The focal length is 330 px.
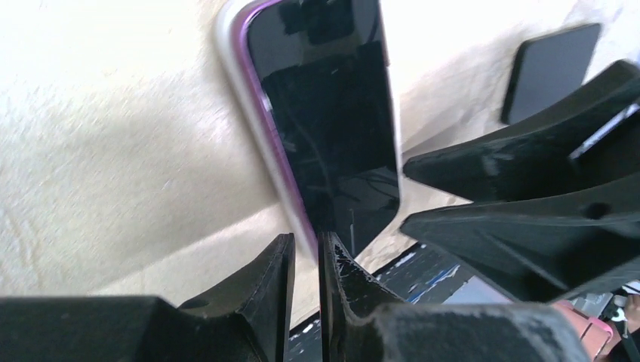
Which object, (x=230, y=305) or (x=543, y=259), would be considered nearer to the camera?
(x=230, y=305)

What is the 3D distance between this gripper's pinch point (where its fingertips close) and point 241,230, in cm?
3.6

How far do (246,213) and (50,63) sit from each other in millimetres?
91

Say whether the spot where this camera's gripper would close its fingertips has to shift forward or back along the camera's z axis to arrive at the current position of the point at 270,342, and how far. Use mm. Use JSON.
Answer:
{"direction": "back", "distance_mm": 61}

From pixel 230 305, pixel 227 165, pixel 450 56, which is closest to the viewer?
pixel 230 305

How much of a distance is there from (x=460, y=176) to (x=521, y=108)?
0.141 m

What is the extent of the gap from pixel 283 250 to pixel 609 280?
0.474ft

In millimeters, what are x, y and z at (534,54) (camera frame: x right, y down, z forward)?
(171, -106, 262)

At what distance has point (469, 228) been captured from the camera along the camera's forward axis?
0.517ft

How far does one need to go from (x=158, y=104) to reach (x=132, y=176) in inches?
1.13

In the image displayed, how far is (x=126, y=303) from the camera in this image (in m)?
0.033

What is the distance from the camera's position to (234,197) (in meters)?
0.150

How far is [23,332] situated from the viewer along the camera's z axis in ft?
0.100

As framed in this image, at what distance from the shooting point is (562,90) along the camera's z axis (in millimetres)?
324

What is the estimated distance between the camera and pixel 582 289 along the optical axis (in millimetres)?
149

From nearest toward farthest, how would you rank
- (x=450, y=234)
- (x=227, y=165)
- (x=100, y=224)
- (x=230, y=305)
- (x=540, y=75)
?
(x=230, y=305)
(x=100, y=224)
(x=227, y=165)
(x=450, y=234)
(x=540, y=75)

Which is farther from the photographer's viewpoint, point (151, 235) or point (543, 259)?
point (543, 259)

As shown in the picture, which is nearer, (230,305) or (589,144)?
(230,305)

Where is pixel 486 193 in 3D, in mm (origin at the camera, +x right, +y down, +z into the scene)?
(102, 6, 203)

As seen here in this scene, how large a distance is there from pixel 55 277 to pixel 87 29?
87mm

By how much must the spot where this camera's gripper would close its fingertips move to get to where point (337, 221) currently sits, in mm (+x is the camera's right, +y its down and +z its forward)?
(15, -5, 27)

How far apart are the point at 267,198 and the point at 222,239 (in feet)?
0.095

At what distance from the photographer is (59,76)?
0.313 ft

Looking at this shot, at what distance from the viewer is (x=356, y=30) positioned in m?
0.132

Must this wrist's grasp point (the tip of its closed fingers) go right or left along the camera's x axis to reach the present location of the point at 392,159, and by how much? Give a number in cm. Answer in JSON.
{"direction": "right", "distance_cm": 4.6}

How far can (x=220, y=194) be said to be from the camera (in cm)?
14.5

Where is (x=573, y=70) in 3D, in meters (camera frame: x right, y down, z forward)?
(0.249, -0.114, 0.320)
